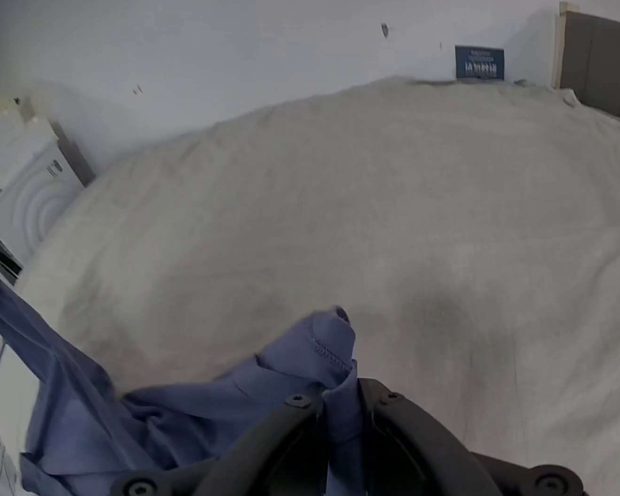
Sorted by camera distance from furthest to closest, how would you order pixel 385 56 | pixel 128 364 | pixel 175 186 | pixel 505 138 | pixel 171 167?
1. pixel 385 56
2. pixel 171 167
3. pixel 175 186
4. pixel 505 138
5. pixel 128 364

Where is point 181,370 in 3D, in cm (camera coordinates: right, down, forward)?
(-13.2, 11.8, 22.9)

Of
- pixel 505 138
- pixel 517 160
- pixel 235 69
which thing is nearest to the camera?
pixel 517 160

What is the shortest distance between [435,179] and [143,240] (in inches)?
18.23

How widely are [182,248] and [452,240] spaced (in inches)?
13.52

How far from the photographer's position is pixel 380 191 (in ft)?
1.035

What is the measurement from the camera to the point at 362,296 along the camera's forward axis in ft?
0.747

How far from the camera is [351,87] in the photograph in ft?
2.627

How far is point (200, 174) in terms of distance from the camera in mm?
525

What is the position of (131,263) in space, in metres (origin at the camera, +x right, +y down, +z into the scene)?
(-0.293, 0.020, 0.378)

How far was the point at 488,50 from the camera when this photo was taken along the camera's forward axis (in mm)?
586

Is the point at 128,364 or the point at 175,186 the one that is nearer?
the point at 128,364

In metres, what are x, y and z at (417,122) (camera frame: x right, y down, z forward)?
(0.190, -0.236, 0.433)

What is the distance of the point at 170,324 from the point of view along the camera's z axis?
271 mm

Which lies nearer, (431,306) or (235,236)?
(431,306)

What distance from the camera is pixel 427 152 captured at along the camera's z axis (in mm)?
352

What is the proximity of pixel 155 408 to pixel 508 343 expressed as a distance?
0.301 meters

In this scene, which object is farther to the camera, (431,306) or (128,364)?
(128,364)

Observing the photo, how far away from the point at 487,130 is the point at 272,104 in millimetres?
760

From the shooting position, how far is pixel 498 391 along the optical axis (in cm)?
14.0

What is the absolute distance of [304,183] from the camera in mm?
374

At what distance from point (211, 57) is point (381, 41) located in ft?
1.917

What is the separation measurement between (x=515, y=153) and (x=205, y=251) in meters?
0.462
